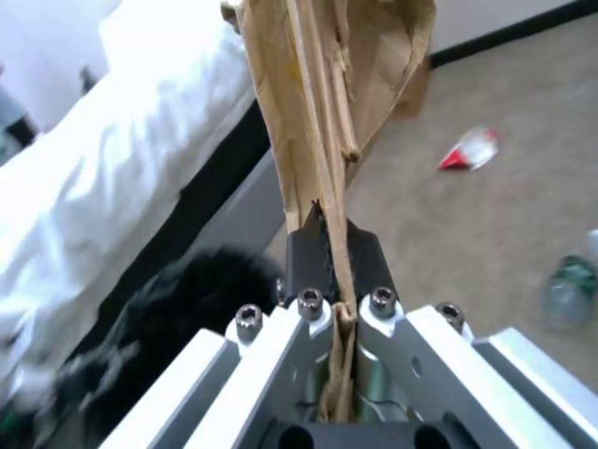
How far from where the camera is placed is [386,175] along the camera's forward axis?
101.5 cm

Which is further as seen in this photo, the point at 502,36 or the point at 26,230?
the point at 502,36

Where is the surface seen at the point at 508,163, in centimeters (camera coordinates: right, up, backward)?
(54.5, 12.5, -78.8)

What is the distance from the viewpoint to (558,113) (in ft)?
2.674

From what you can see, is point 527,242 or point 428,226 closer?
point 527,242

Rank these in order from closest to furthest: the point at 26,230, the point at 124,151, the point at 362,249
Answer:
the point at 362,249, the point at 26,230, the point at 124,151

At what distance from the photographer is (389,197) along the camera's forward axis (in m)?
0.935

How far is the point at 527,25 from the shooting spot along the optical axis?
1.111 metres

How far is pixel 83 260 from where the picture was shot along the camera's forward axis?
63.4 centimetres

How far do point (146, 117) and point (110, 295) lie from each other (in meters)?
0.340

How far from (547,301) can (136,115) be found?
36.70 inches

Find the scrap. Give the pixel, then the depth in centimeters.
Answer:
(324, 93), 10.7 centimeters

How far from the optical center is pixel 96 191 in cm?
65.8

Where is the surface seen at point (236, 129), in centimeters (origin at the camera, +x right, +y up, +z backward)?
(-21.2, 24.4, -100.9)

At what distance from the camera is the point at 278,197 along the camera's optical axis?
3.594 feet

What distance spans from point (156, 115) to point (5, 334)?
464 mm

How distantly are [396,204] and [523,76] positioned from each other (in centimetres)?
55.6

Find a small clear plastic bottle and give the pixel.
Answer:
(569,281)

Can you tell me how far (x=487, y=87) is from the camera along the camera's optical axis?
1046 millimetres
